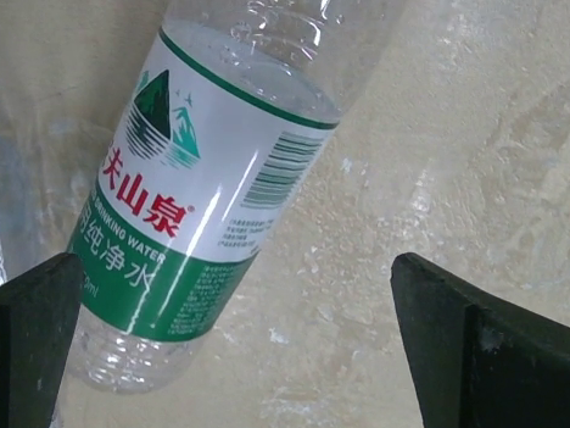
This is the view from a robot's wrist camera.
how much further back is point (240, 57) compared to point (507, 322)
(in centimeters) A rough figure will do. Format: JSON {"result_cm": 4}
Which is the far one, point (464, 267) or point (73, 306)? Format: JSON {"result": "point (464, 267)"}
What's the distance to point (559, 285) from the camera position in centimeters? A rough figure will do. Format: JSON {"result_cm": 27}
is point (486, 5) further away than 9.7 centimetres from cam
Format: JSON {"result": true}
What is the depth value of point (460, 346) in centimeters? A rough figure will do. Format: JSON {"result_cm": 11}
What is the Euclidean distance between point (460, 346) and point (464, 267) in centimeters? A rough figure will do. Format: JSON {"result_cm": 16}
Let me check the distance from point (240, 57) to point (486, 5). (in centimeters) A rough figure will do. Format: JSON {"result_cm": 11}
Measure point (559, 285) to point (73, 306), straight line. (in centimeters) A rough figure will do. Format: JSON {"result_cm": 23}
